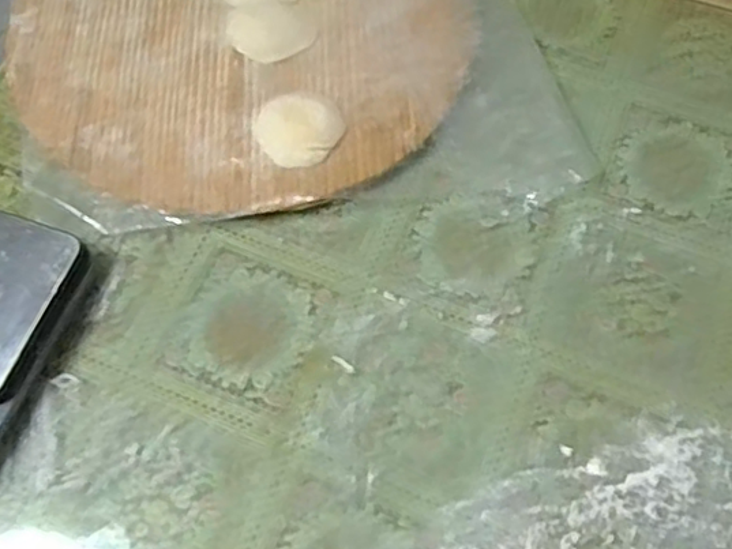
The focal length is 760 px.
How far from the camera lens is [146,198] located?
56.9 cm

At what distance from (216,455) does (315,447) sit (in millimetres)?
66

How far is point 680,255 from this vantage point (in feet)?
1.88

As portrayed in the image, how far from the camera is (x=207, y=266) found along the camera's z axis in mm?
567

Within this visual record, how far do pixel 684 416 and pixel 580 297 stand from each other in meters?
0.10

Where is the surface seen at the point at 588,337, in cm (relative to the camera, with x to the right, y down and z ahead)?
(15.7, 4.3, 54.9)

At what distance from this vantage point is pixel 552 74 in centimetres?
62.6

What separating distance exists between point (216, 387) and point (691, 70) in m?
0.47

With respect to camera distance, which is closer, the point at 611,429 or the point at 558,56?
the point at 611,429

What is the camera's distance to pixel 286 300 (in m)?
0.56

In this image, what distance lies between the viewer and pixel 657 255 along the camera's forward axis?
573mm

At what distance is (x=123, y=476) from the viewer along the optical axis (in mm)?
502

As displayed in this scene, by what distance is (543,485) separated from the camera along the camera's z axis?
0.50 meters

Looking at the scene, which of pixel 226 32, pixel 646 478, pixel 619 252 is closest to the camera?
pixel 646 478

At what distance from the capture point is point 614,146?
2.012 ft

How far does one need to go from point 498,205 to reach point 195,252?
234 millimetres

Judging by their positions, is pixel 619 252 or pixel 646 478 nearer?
pixel 646 478

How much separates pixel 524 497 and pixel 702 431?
0.13m

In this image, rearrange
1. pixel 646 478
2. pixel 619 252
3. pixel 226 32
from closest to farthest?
pixel 646 478 → pixel 619 252 → pixel 226 32

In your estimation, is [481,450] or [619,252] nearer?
[481,450]

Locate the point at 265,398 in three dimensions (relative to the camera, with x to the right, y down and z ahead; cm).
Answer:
(-7.0, 8.4, 52.8)

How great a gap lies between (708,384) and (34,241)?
474mm

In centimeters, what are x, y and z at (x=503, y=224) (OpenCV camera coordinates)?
(10.5, -3.9, 58.1)
